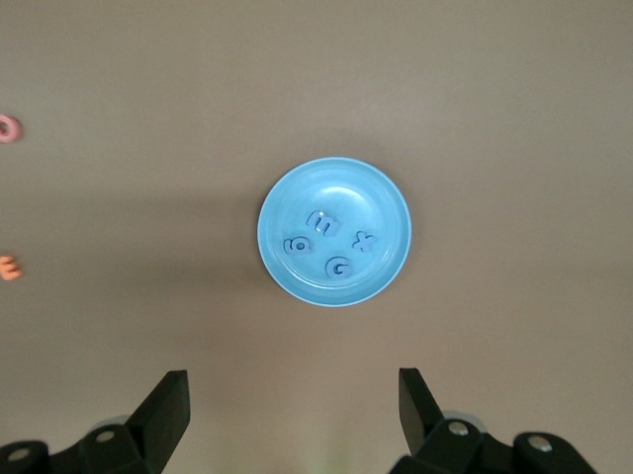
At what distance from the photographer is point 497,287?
53.8 centimetres

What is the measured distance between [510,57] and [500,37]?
0.03 metres

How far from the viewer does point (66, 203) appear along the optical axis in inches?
19.83

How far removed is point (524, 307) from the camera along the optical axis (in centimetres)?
54.5

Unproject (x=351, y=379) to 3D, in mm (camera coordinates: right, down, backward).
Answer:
(49, 210, -568)

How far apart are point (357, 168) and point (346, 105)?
0.08 metres

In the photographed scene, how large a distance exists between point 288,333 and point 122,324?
0.781 feet

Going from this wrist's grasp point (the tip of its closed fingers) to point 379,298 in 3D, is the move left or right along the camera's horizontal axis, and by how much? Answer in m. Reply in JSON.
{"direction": "right", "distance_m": 0.096}

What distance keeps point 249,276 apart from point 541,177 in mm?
414

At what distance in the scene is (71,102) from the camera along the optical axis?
47.5cm

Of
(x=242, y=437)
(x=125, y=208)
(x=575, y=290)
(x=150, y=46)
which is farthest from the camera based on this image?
(x=242, y=437)

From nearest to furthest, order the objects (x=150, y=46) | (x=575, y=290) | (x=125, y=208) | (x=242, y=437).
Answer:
(x=150, y=46), (x=125, y=208), (x=575, y=290), (x=242, y=437)

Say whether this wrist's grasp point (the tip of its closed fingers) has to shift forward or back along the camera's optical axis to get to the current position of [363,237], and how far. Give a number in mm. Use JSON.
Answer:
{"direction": "forward", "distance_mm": 348}

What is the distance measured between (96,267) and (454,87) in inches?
20.92

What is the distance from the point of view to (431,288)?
537 mm

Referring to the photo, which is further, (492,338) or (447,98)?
(492,338)

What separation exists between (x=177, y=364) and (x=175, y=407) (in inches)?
18.40

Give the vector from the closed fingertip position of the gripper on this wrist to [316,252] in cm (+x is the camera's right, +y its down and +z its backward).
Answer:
(0.8, -4.1, -35.4)

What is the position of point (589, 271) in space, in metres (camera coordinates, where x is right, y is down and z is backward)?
(0.382, 0.046, -0.534)

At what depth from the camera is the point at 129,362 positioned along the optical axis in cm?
55.8

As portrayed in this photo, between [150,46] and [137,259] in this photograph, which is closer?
[150,46]

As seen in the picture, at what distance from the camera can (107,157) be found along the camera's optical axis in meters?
0.49

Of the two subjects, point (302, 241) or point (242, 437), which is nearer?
point (302, 241)

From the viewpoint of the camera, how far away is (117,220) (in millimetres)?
510

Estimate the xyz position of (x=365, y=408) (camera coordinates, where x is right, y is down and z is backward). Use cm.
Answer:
(7.1, 25.8, -57.9)

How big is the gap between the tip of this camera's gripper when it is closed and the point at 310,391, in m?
0.44

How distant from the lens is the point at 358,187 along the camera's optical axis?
0.50 metres
